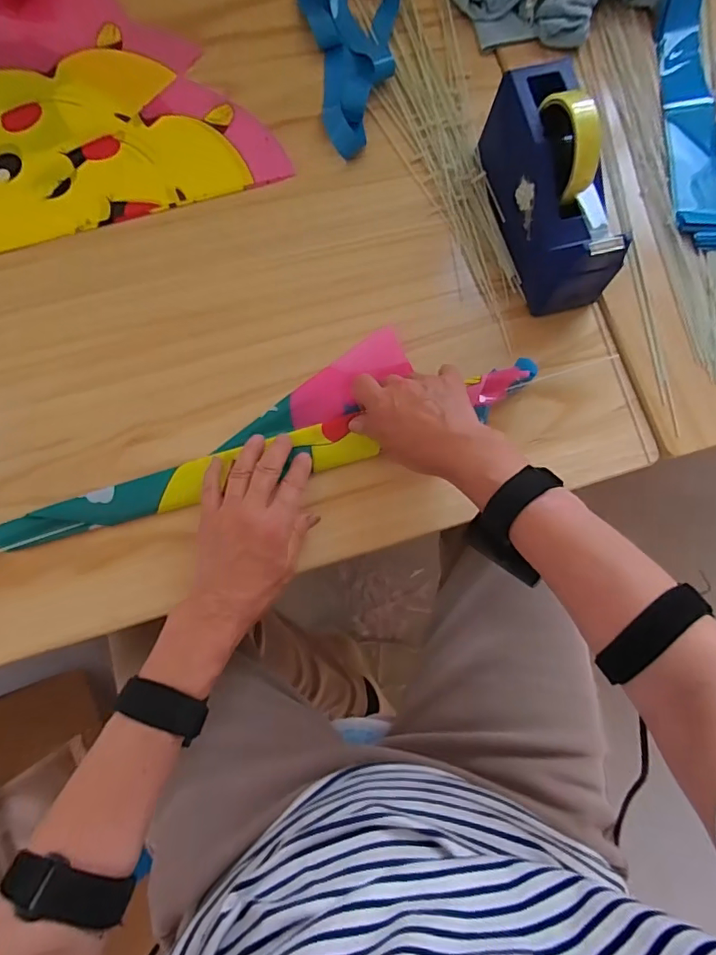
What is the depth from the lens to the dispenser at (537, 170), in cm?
47.3
